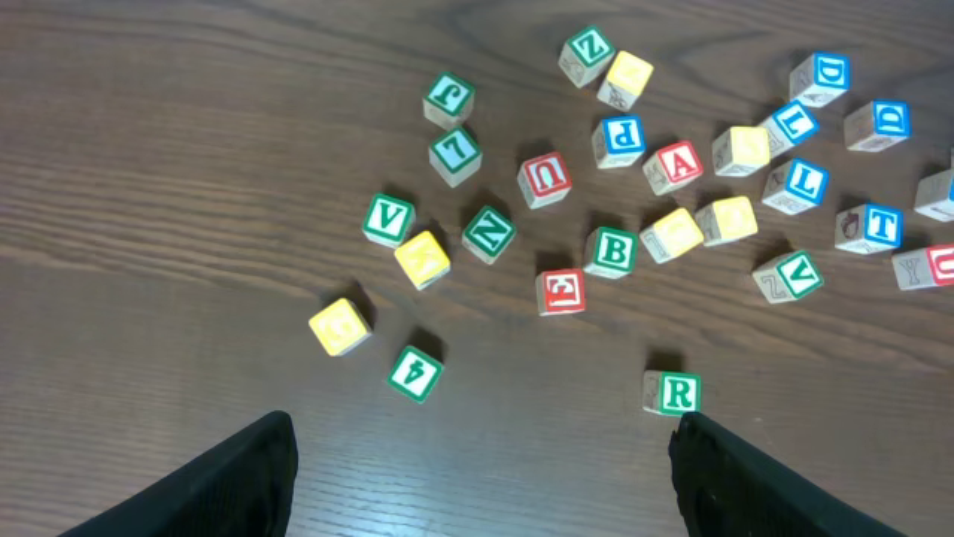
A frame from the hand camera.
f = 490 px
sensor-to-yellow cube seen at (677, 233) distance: 36.3 cm
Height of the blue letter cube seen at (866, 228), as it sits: 3.0 cm
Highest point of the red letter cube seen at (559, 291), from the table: 3.0 cm
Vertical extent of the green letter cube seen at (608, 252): 3.0 cm
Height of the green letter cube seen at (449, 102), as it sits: 3.0 cm
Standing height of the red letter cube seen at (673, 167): 3.0 cm
